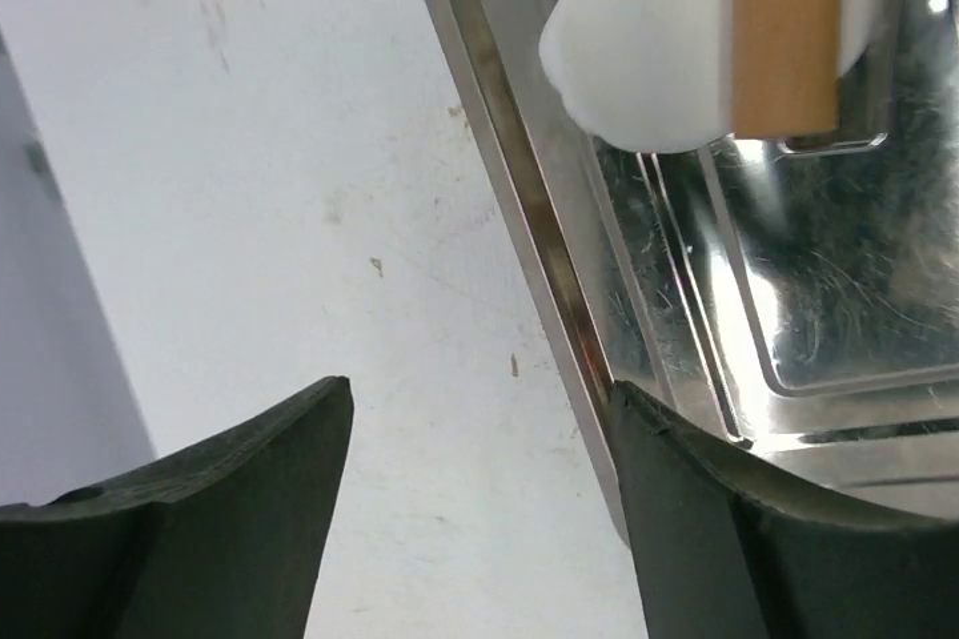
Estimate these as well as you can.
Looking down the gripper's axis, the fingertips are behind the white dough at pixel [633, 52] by 13 centimetres.
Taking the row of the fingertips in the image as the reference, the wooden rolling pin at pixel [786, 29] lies above it.
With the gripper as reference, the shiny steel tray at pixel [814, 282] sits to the right.
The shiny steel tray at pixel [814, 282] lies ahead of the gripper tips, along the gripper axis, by 7 centimetres.
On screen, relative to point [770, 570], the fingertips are higher.
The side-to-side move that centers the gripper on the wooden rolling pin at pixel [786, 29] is 9 centimetres right.
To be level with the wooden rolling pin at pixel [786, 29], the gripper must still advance 10 centimetres.
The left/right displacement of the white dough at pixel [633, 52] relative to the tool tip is 5 centimetres right.
